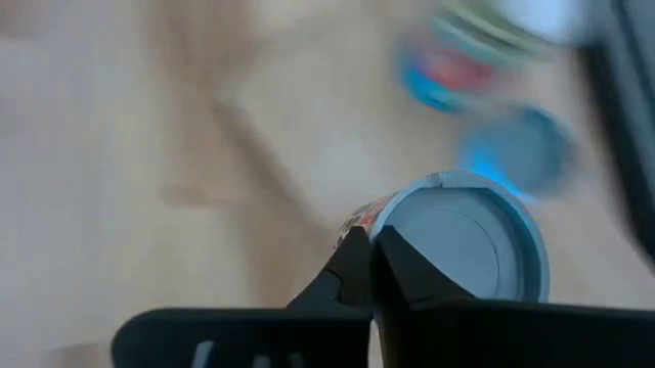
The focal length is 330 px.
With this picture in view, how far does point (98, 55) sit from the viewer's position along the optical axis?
24.7 centimetres

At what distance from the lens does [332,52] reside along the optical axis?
23.1cm

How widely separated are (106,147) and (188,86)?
73mm

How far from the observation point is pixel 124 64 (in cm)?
24.9

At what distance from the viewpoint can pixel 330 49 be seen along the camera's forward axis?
23.1cm

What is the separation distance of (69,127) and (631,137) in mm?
472

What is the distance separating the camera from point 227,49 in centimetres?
26.6

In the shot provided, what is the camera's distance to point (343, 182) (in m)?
0.214

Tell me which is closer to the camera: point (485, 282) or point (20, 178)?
point (485, 282)

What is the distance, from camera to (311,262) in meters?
0.244

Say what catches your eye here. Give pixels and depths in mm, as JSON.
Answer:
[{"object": "can", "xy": [466, 240], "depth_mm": 112}]

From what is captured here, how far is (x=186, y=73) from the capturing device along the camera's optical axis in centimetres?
25.6

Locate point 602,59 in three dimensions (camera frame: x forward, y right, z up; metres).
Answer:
(0.329, 0.272, 0.128)

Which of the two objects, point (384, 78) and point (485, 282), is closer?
point (485, 282)

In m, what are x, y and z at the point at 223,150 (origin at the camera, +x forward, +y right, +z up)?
(0.249, -0.080, 0.028)

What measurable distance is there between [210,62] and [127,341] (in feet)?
0.866

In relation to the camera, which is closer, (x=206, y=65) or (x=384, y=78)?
(x=384, y=78)

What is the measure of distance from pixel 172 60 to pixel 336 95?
0.136 metres
